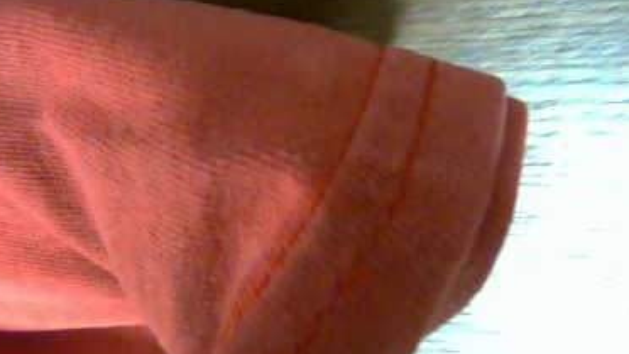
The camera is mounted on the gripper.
Q1. I'm the arm. In my wrist camera, how far is the garment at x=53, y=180 above or below where I'm pointing? (Unit: metres)
A1. Up by 0.025 m

Q2. how far ahead along the gripper direction is the garment
(Unit: metres)
A2. 0.010 m

Q3. The garment sideways from the fingers: how far? (Unit: metres)
A3. Left by 0.032 m

